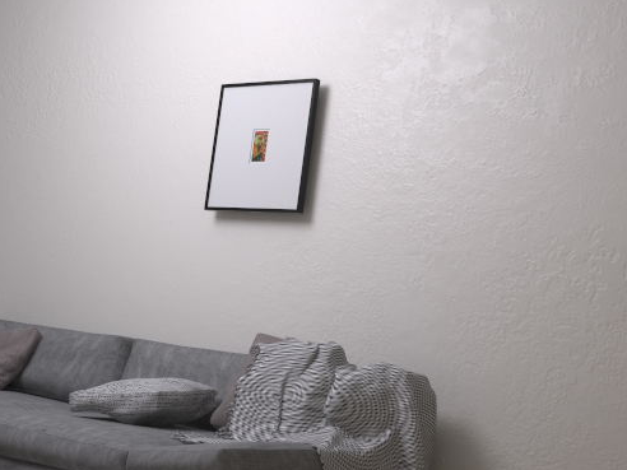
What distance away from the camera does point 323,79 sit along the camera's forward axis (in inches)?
190

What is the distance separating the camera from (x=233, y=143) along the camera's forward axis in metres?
5.04

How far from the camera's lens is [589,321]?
3820 millimetres

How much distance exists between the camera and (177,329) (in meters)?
5.20

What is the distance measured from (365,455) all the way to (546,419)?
659mm

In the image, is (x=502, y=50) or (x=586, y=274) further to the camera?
(x=502, y=50)

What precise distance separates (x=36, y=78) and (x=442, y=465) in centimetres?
335

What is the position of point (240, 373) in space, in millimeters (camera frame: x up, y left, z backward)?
(-514, 268, -4222)

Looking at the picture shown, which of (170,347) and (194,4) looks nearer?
(170,347)

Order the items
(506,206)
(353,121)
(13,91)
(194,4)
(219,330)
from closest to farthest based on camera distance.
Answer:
(506,206)
(353,121)
(219,330)
(194,4)
(13,91)

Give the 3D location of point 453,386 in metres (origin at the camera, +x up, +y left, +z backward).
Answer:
(-0.56, -0.52, -4.16)

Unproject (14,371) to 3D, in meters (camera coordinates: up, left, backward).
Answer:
(-0.61, 1.33, -5.19)

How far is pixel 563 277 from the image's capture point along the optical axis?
3.91 metres

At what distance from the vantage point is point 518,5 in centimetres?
421

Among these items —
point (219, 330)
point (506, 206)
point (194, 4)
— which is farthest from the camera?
point (194, 4)

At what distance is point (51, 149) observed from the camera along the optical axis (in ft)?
19.9

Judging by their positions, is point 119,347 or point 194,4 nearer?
point 119,347

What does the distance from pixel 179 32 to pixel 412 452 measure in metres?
2.59

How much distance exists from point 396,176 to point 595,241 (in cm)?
94

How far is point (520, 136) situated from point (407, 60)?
2.18 ft

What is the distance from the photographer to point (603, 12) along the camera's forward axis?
3962 mm

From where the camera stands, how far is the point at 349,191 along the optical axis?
4.64 metres

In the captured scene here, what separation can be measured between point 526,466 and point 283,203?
156 cm
